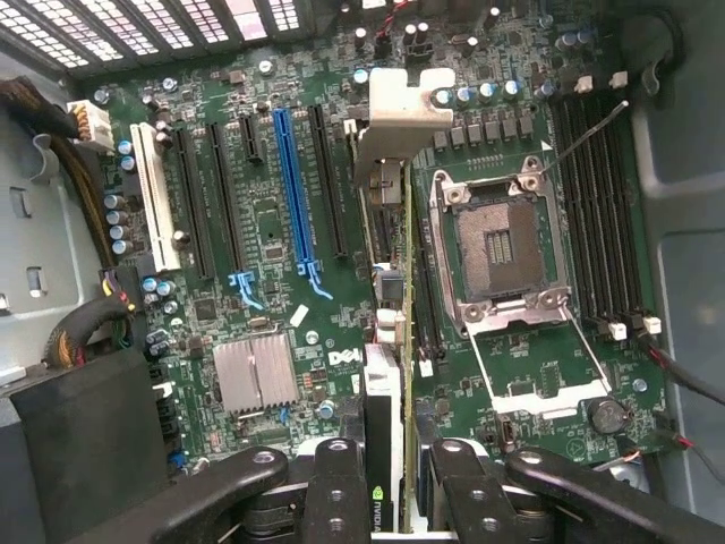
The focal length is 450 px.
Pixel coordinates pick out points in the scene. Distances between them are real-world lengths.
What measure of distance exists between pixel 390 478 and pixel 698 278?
21.3cm

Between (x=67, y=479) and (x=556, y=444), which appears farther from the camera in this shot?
(x=556, y=444)

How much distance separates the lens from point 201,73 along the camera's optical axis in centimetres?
26.7

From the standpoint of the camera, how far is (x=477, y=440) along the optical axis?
0.278 metres

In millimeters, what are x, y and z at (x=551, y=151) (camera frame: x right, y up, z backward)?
(115, 77, -270)

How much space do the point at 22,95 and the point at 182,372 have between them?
0.542 ft

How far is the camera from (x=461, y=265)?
270 mm

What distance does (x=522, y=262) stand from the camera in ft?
0.886

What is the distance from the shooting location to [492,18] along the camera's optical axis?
260mm

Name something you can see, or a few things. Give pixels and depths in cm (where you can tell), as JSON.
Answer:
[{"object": "heatsink", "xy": [254, 374], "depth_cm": 26.6}, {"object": "gpu", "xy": [389, 340]}, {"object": "motherboard", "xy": [261, 226], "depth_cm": 27.1}, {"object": "empty CPU socket", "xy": [500, 237], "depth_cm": 27.0}]

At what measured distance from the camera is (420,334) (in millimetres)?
270

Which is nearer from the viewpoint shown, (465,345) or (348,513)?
(348,513)

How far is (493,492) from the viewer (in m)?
0.085

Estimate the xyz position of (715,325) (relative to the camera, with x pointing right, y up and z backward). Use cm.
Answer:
(18.7, -2.5, -23.3)

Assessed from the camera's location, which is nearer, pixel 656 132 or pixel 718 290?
pixel 718 290

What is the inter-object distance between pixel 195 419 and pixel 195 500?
8.28 inches

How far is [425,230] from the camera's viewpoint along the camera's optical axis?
0.270 metres

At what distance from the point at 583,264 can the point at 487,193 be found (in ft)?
0.238
